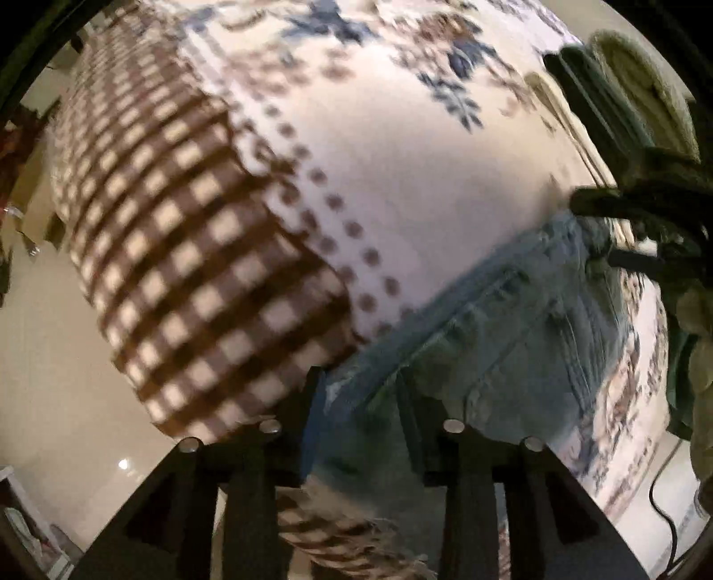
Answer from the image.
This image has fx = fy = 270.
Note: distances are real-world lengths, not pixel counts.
How far does the spot at 523,321 sit from the spot at 386,193?

~11.5 centimeters

What distance separates the floral bedspread located at 424,178 from the spot at 519,312? If something is missing from the image, reply 'null'.

About 10.5 centimeters.

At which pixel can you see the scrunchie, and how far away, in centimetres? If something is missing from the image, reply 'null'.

null

